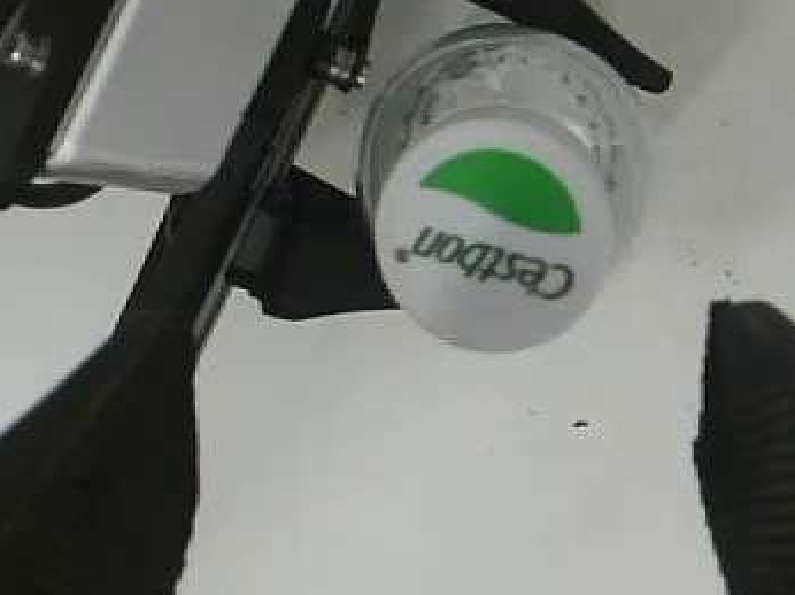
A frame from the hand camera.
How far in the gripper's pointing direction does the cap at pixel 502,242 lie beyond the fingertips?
Close to 2.9 cm.

